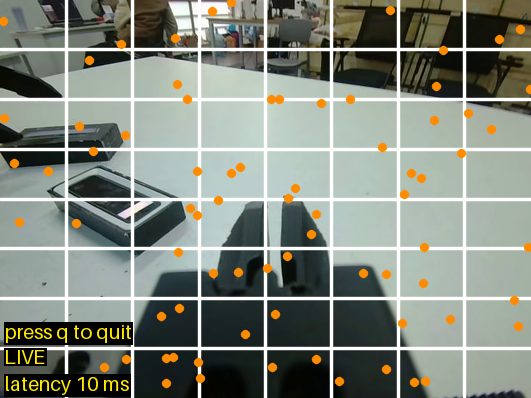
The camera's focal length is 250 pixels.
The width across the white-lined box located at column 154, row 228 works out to 5.6 cm.
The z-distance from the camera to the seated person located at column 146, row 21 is 185.0 cm.
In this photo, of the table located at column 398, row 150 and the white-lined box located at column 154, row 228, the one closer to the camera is the white-lined box.
